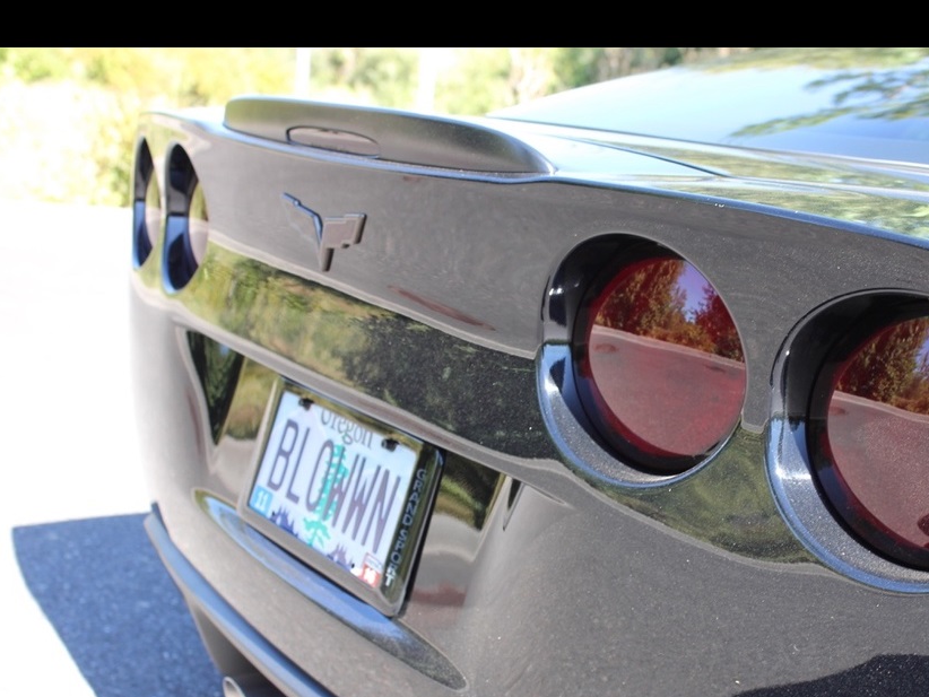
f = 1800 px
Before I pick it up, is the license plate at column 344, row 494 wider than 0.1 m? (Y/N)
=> Y
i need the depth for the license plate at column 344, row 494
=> 223.6 cm
